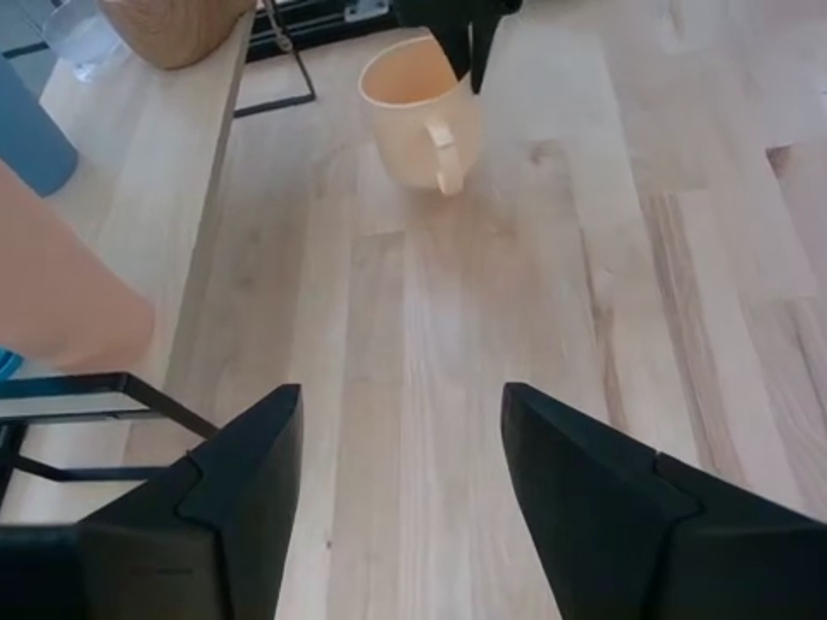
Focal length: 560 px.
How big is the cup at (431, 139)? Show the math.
Actual size ≈ 13.0 cm
Endpoints: (400, 44), (450, 194)
Size in the image = √((450 - 400)² + (194 - 44)²) = 158 px
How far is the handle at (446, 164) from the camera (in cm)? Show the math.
Actual size ≈ 6.0 cm
Endpoints: (437, 119), (453, 193)
Size in the image = √((453 - 437)² + (193 - 119)²) = 76 px
Depth = focal length × actual size / size in the image = 560 × 6.0 / 76 = 44.2 cm
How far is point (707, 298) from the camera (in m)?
0.384
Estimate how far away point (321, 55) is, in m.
0.645
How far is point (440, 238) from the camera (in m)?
0.474
